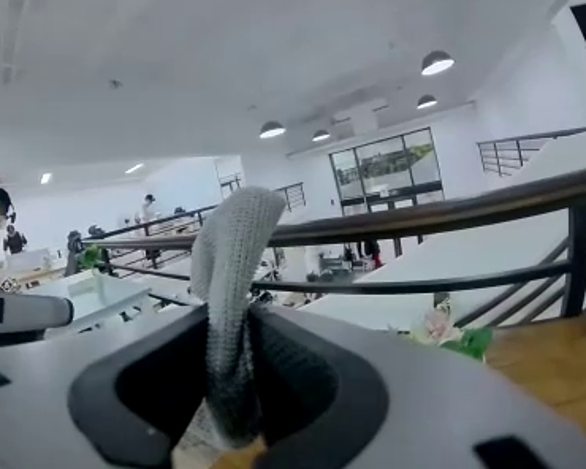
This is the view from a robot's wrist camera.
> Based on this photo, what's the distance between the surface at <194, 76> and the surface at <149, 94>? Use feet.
2.6
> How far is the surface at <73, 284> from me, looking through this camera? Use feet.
3.8
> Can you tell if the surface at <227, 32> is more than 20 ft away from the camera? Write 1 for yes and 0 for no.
0
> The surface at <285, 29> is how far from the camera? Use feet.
8.9
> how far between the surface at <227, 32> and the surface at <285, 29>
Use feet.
2.9
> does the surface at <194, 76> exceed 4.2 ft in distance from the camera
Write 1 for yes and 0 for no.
1
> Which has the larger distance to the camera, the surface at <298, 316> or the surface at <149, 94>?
surface at <149, 94>
